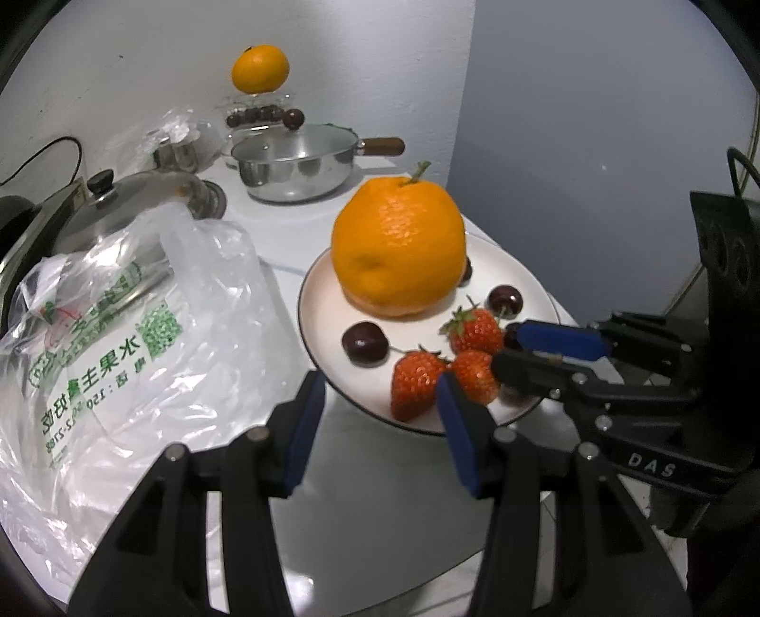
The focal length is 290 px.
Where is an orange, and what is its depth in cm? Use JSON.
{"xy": [397, 251], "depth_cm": 15.7}
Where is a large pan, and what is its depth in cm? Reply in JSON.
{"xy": [294, 161], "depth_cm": 27.9}
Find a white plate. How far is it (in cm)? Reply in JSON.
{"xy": [326, 313], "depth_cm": 19.8}
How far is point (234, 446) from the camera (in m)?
0.07
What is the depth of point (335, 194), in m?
0.36
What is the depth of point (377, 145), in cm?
35.3
